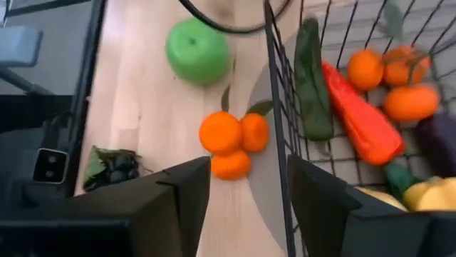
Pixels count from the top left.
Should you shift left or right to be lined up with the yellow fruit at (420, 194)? I'd say right.
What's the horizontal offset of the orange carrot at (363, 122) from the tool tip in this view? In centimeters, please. Estimate: 11.6 centimeters to the right.
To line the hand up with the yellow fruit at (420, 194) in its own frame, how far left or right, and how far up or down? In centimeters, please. The alignment correction needed for the yellow fruit at (420, 194) in the end effector's frame is 14.6 centimeters to the right and 6.0 centimeters down.
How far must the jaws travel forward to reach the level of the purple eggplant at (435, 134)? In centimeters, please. I'd say 9.7 centimeters.
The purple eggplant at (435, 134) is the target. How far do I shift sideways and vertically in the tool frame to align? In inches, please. It's 7.0 inches to the right and 0.9 inches down in the gripper's frame.
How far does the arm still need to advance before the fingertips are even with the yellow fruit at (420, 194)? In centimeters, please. The yellow fruit at (420, 194) is 6.0 centimeters ahead.
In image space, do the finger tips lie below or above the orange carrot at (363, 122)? The finger tips appear below the orange carrot at (363, 122) in the camera image.
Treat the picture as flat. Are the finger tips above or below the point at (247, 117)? The finger tips appear below the point at (247, 117) in the picture.
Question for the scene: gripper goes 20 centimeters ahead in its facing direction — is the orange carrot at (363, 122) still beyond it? Nope
